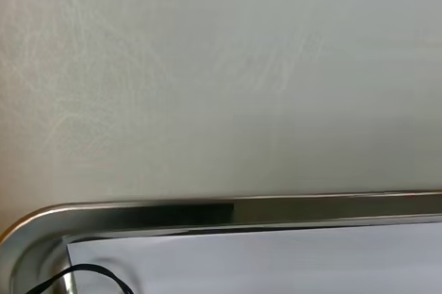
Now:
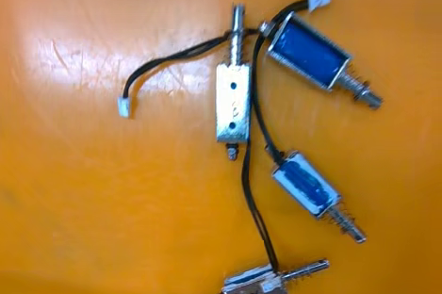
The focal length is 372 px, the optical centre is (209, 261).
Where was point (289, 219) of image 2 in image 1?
out of view
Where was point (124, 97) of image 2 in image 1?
out of view
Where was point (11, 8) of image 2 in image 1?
out of view
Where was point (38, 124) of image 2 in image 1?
out of view
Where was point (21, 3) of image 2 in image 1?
out of view
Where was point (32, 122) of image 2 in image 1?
out of view
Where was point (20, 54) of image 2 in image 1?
out of view
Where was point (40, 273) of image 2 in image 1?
out of view
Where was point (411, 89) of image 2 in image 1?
out of view
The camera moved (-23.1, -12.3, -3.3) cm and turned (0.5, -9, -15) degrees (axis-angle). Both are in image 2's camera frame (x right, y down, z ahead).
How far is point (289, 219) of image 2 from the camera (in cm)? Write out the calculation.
Match in image 1: out of view, so can't triangulate
Depth by eye ≈ 18.1 cm
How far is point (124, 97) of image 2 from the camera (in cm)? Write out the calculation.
Match in image 1: out of view, so can't triangulate
Depth by eye ≈ 15.9 cm
